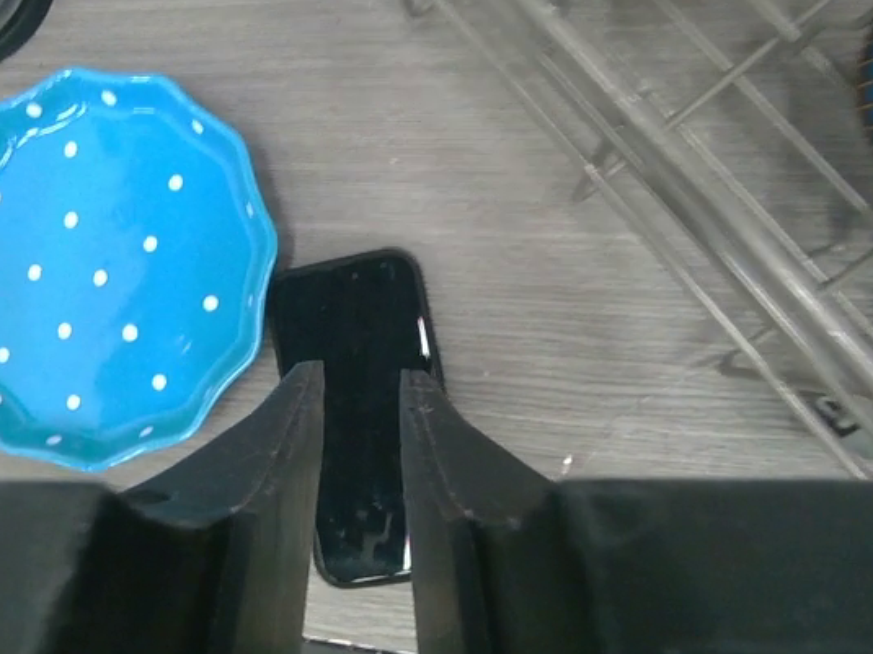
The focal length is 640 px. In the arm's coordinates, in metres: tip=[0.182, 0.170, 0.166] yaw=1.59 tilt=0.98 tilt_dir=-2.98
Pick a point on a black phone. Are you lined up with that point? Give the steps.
Black phone: at (353, 313)
Going straight down, the gripper lands at: (432, 376)
Error right in the image ≈ -0.036 m
Error up in the image ≈ 0.029 m
Image right, in the arm's axes = (cos(yaw), sin(yaw)) = (cos(1.59), sin(1.59)) = (-0.019, 1.000)
Image up, in the arm's axes = (-sin(yaw), cos(yaw)) = (-1.000, -0.019)
Move = error right × image right + error up × image up = -0.036 × (-0.019, 1.000) + 0.029 × (-1.000, -0.019) = (-0.028, -0.037) m
Target = tip + move = (0.182, 0.170) + (-0.028, -0.037) = (0.154, 0.133) m
Distance to move = √((-0.028)² + (-0.037)²) = 0.046 m
Lined up (within 0.02 m)? 0.046 ≥ 0.02, so no
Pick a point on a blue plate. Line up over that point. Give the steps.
Blue plate: at (98, 248)
Going straight down, the gripper lands at: (432, 376)
Error right in the image ≈ -0.169 m
Error up in the image ≈ 0.063 m
Image right, in the arm's axes = (cos(yaw), sin(yaw)) = (cos(1.59), sin(1.59)) = (-0.019, 1.000)
Image up, in the arm's axes = (-sin(yaw), cos(yaw)) = (-1.000, -0.019)
Move = error right × image right + error up × image up = -0.169 × (-0.019, 1.000) + 0.063 × (-1.000, -0.019) = (-0.060, -0.170) m
Target = tip + move = (0.182, 0.170) + (-0.060, -0.170) = (0.122, 0.000) m
Distance to move = √((-0.060)² + (-0.170)²) = 0.180 m
Lined up before the move (within 0.02 m)? 0.180 ≥ 0.02, so no
